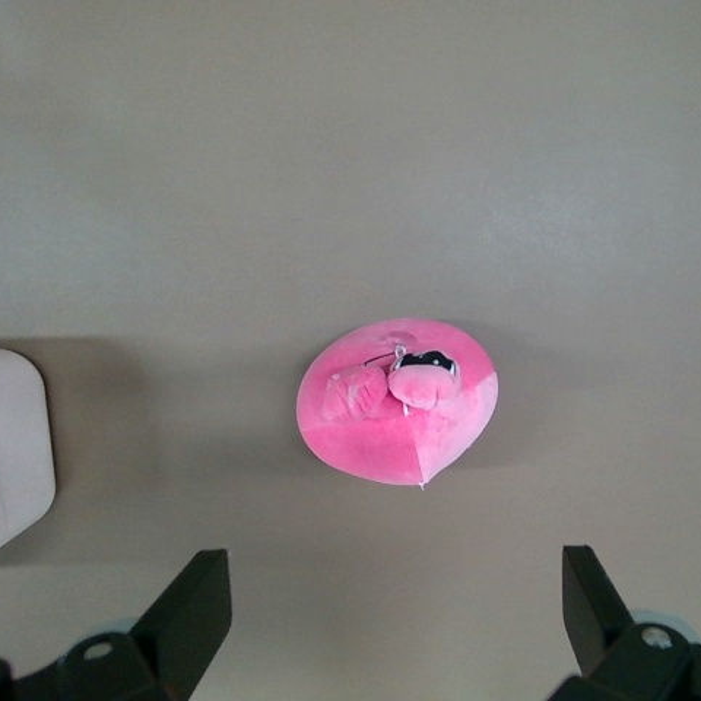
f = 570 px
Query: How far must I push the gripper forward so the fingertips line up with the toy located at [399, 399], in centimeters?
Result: 28.9 cm along the approach axis.
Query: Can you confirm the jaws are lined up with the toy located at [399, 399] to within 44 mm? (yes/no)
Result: Yes.
